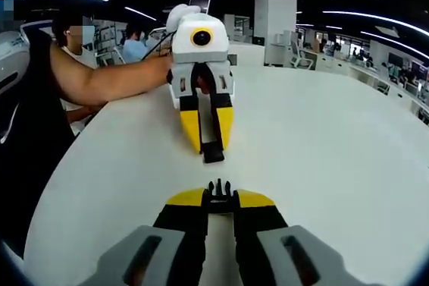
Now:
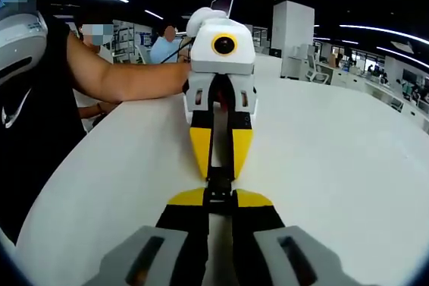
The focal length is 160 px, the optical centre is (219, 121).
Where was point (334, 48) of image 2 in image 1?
[318, 33]
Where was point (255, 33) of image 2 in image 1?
[238, 22]
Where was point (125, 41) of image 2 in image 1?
[107, 40]
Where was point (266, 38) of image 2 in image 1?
[248, 26]
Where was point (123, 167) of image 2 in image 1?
[117, 160]
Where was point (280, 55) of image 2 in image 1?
[263, 43]
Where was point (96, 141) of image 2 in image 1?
[88, 141]
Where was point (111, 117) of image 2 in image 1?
[100, 116]
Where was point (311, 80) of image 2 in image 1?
[295, 66]
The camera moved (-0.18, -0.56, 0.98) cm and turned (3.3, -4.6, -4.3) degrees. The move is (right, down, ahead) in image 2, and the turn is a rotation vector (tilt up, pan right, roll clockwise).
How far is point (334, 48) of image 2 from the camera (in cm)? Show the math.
Match in image 1: (318, 33)
Lens distortion: too large to triangulate
Estimated depth: about 411.2 cm
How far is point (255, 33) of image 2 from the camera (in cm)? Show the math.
Match in image 1: (238, 22)
Lens distortion: too large to triangulate
Estimated depth: about 504.9 cm
